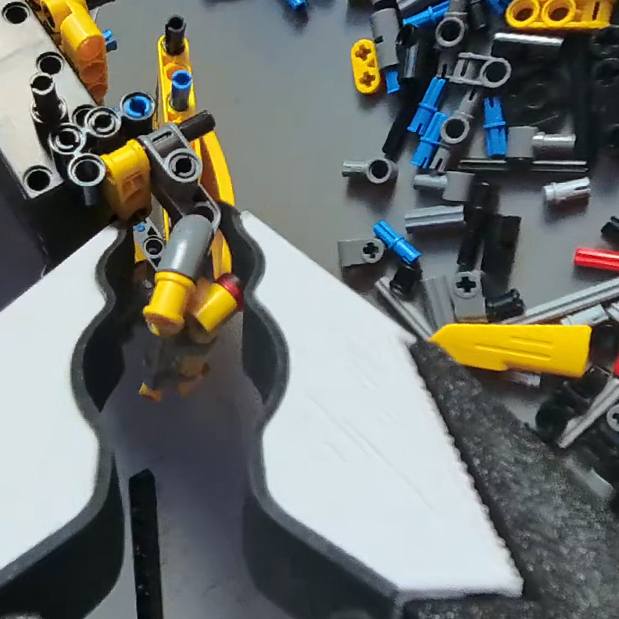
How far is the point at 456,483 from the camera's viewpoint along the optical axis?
8.0 cm

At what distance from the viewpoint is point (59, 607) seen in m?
0.07

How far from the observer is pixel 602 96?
170 mm

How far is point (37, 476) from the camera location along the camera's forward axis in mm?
70

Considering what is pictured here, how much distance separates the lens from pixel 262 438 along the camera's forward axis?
82 millimetres

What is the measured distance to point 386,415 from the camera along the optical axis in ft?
0.29

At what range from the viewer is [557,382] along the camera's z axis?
190 millimetres
